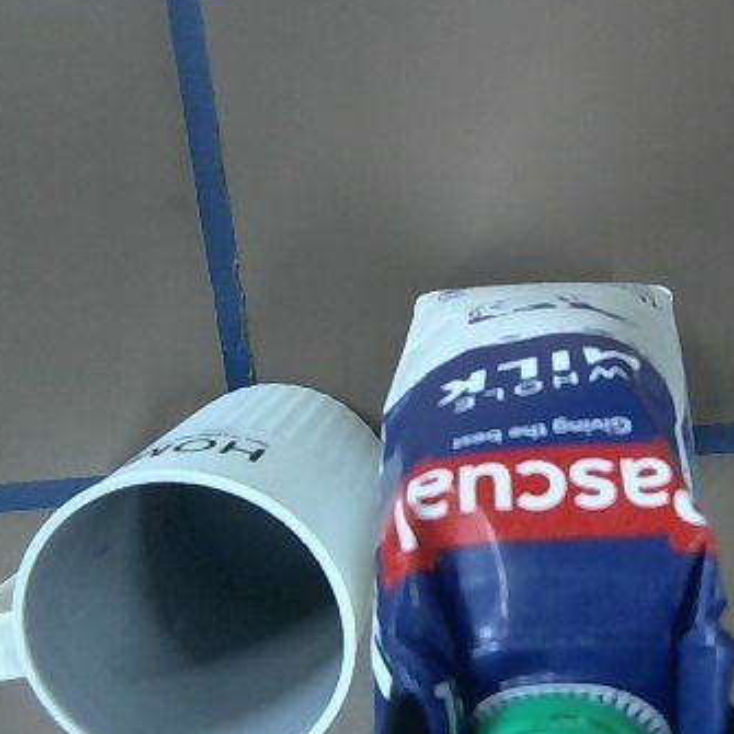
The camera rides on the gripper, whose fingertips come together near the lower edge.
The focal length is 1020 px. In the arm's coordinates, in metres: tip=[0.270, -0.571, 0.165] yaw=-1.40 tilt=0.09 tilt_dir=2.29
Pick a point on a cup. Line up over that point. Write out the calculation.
Cup: at (180, 614)
Where the gripper would land: (558, 454)
Gap right in the image ≈ -0.115 m
Gap up in the image ≈ -0.041 m
Image right, in the arm's axes = (cos(yaw), sin(yaw)) = (cos(-1.40), sin(-1.40)) = (0.170, -0.985)
Image up, in the arm's axes = (-sin(yaw), cos(yaw)) = (0.985, 0.170)
Move = gap right × image right + gap up × image up = -0.115 × (0.170, -0.985) + (-0.041) × (0.985, 0.170) = (-0.060, 0.106) m
Goal = tip + move = (0.270, -0.571) + (-0.060, 0.106) = (0.210, -0.465) m
Distance to move = √((-0.060)² + 0.106²) = 0.122 m
Lined up already (within 0.02 m)? 0.122 ≥ 0.02, so no
